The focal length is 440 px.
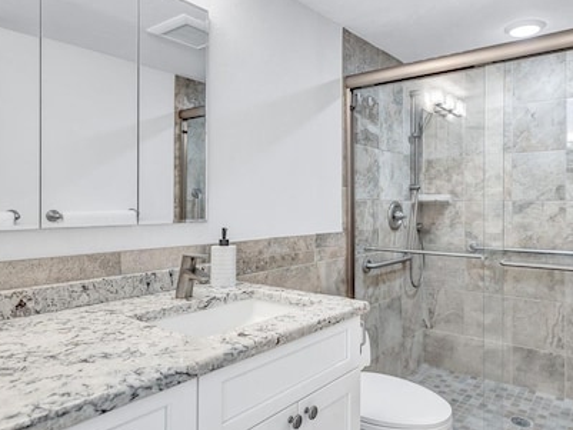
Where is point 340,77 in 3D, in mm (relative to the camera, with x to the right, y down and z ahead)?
(306, -755, 2373)

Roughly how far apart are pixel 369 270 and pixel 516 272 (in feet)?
2.96

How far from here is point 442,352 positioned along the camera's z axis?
104 inches

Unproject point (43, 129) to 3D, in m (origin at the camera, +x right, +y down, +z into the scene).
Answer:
(-0.68, -0.24, 1.34)

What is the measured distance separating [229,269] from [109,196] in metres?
0.47

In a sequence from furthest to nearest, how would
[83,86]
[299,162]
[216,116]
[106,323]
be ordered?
[299,162], [216,116], [83,86], [106,323]

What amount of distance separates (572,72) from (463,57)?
73cm

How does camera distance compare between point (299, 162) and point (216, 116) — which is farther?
point (299, 162)

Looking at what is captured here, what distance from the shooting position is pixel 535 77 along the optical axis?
87.6 inches

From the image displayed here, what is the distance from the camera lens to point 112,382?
823mm

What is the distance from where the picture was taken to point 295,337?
1.13 m

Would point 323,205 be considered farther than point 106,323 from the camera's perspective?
Yes

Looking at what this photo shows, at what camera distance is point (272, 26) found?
199 cm

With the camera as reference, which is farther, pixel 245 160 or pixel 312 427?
pixel 245 160

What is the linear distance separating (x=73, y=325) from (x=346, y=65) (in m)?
1.87

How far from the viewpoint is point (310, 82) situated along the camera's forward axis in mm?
2190

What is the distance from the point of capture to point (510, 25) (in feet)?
7.31

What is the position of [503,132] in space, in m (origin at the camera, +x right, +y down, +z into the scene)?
(1.26, -0.48, 2.38)

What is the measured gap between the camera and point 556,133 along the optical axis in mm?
2287

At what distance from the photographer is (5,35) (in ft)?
4.19

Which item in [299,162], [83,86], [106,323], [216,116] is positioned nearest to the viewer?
[106,323]

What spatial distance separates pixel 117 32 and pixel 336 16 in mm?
1174

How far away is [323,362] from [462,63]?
59.0 inches
